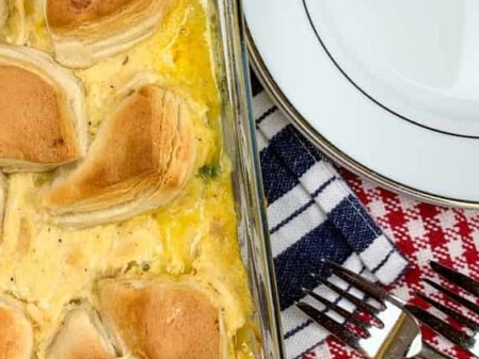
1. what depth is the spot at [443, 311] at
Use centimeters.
Roughly 67.3 centimetres.
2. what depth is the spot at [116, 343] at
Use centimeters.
Roughly 56.8 centimetres.
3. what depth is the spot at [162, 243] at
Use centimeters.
Roughly 58.7 centimetres.
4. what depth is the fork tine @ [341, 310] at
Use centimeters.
Roughly 66.4 centimetres.
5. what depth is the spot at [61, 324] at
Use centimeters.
Roughly 58.0 centimetres.
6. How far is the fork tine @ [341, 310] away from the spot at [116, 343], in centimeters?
Roughly 13.6 centimetres.
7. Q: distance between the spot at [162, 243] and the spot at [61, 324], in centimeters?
Roughly 5.0 centimetres.
